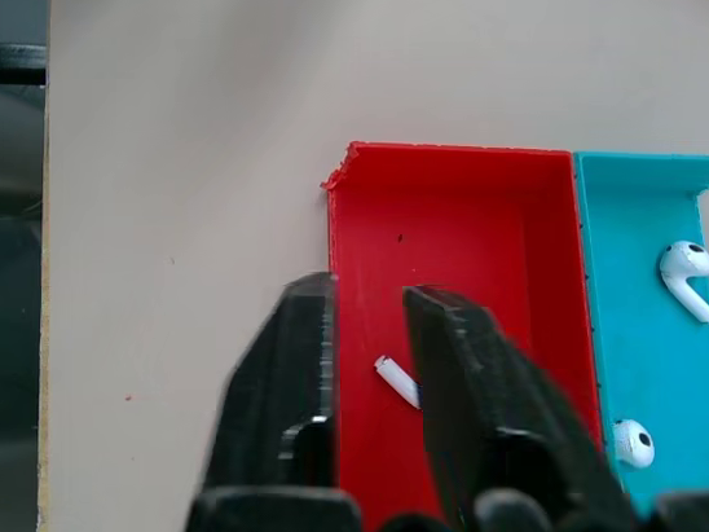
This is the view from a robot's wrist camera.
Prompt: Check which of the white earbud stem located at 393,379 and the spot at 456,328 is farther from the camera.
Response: the white earbud stem located at 393,379

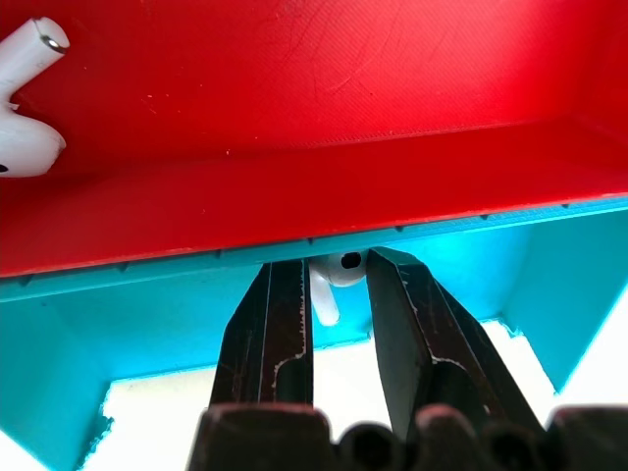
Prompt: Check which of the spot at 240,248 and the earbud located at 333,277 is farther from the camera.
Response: the earbud located at 333,277

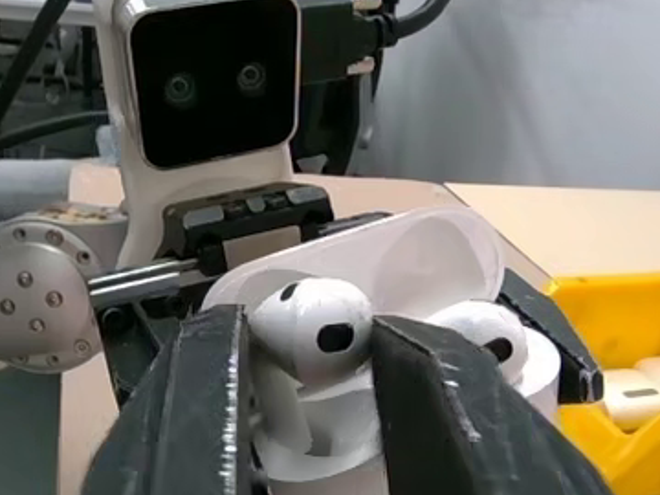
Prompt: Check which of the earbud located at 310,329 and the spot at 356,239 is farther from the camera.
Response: the spot at 356,239

